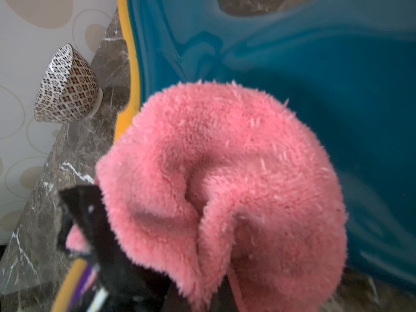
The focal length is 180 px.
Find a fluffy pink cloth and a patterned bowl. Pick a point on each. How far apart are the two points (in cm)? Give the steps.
Fluffy pink cloth: at (221, 166), depth ≈ 7.8 cm
Patterned bowl: at (66, 85), depth ≈ 22.8 cm
Offset across the image ≈ 20.0 cm
Depth offset = 22.8 - 7.8 = 15.0 cm
Total distance = √(offset across the image² + depth offset²) = √(20.0² + 15.0²) = 25.0 cm
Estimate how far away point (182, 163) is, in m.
0.076
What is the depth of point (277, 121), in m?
0.074
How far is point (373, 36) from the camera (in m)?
0.098
